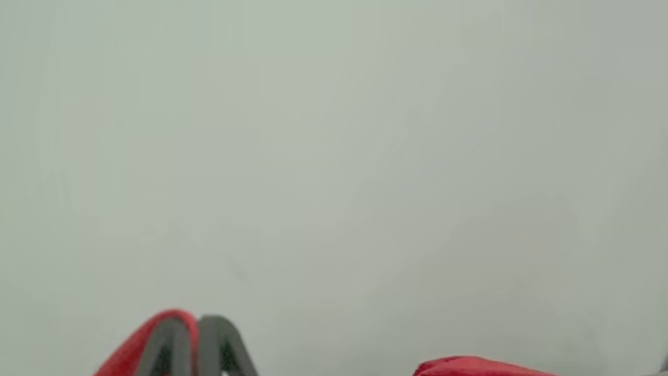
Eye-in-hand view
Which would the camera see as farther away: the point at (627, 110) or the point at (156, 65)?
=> The point at (627, 110).
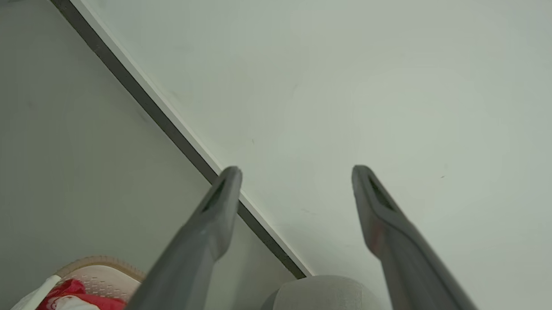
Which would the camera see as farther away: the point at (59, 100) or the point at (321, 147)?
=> The point at (321, 147).
